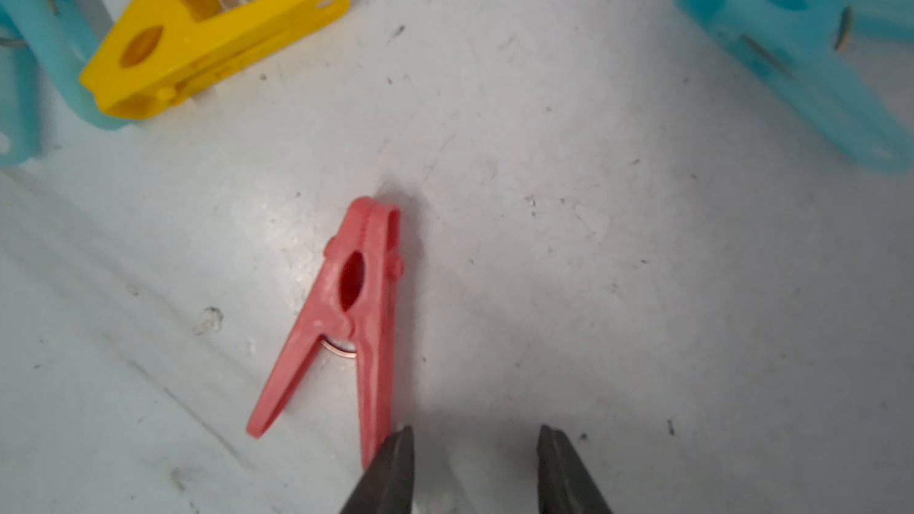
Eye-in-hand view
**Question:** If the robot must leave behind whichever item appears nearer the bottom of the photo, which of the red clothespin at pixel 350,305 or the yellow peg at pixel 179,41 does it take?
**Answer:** the yellow peg

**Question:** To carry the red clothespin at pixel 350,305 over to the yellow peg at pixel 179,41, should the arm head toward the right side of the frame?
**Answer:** no

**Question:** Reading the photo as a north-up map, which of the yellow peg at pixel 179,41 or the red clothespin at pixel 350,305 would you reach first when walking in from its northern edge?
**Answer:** the yellow peg

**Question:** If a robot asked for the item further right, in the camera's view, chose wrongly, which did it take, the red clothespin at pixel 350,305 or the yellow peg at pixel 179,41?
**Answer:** the yellow peg

